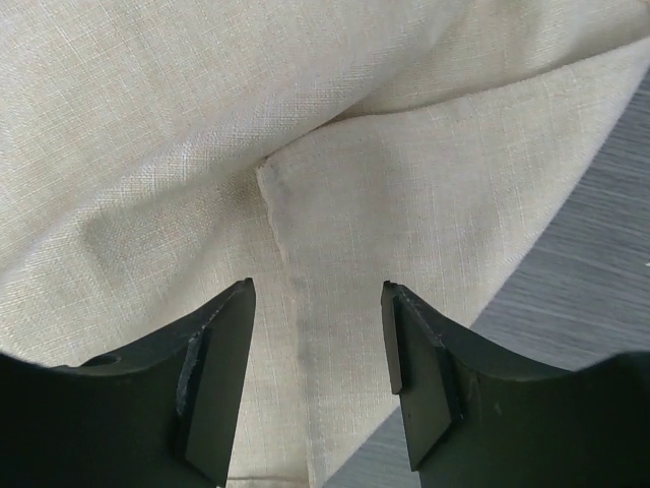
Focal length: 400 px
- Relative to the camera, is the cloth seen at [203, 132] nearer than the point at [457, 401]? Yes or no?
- no
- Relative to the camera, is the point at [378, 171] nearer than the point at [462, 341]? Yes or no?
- no
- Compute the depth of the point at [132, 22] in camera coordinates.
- 16.2 cm
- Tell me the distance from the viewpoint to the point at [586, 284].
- 17.2 cm
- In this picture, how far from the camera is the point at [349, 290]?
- 17.5 cm
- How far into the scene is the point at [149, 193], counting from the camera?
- 15.4 cm
